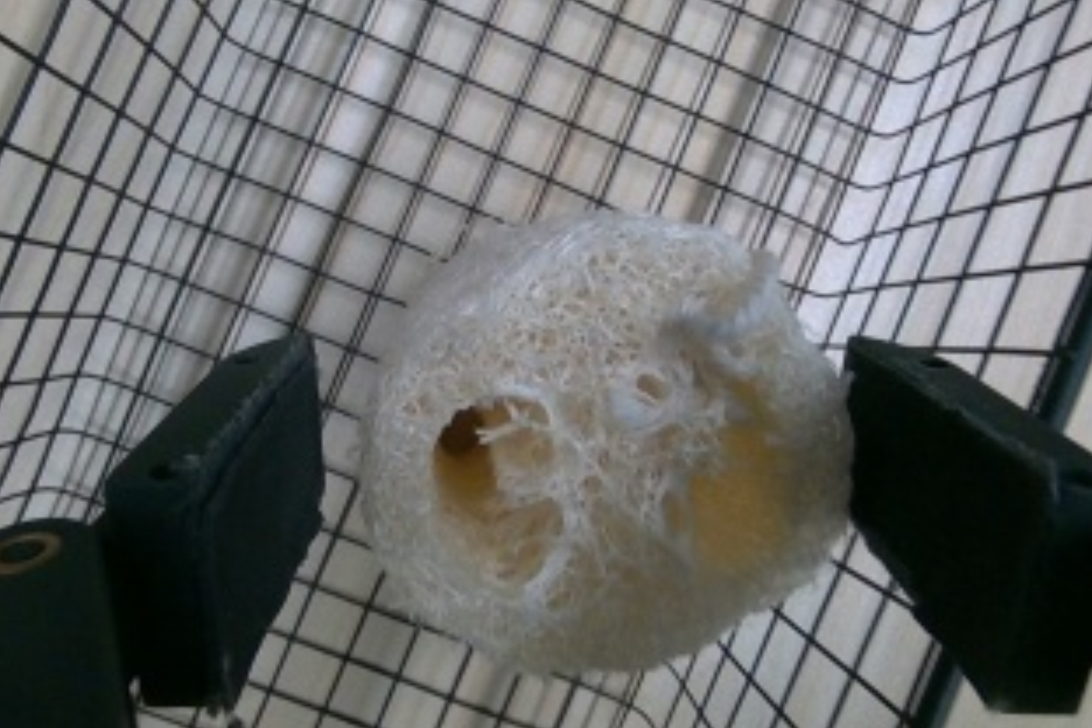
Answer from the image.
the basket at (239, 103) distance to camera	16.8 cm
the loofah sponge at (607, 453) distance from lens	9.1 cm
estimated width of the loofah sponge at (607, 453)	5.4 cm
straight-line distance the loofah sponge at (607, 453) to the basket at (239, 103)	12.4 cm
